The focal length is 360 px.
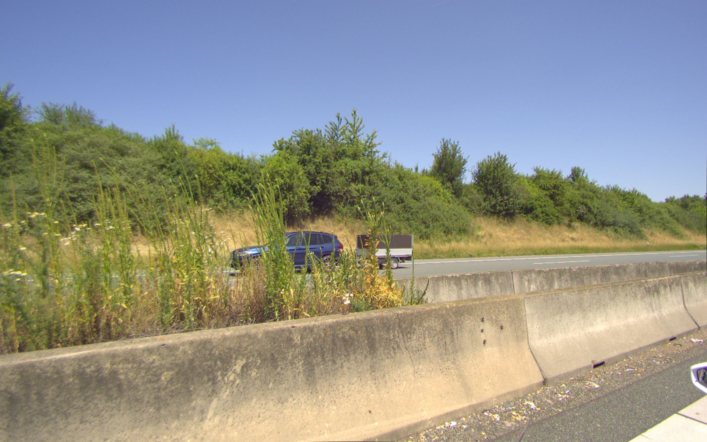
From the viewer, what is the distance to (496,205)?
40520 millimetres

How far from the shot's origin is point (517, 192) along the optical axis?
41.4m

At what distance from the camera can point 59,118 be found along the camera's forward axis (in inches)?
940

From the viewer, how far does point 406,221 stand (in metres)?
30.6

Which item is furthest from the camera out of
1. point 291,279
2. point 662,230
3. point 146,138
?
point 662,230

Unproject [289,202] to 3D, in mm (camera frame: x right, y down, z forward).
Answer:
(-4905, -1483, 26890)

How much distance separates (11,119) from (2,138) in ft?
9.27

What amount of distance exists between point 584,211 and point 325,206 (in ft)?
131

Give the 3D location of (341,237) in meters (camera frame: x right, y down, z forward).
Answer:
(-0.14, 0.13, 3.53)

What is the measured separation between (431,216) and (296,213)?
12164 mm

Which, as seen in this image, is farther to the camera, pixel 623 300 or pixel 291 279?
pixel 291 279

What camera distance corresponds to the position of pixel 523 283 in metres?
6.58

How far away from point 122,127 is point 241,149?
8821 millimetres

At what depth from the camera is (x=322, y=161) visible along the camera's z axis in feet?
95.9

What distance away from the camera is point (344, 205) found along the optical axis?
2963cm

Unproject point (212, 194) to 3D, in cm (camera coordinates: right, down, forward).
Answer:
(-1039, -205, 2615)

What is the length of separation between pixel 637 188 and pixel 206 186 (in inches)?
3347

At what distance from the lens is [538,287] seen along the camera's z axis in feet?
22.3

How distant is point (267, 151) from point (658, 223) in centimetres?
6478

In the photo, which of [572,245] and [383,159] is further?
[572,245]

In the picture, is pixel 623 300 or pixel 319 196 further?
pixel 319 196

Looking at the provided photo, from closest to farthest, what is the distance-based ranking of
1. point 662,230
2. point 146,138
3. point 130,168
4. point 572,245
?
point 130,168, point 146,138, point 572,245, point 662,230

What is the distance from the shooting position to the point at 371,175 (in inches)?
1234
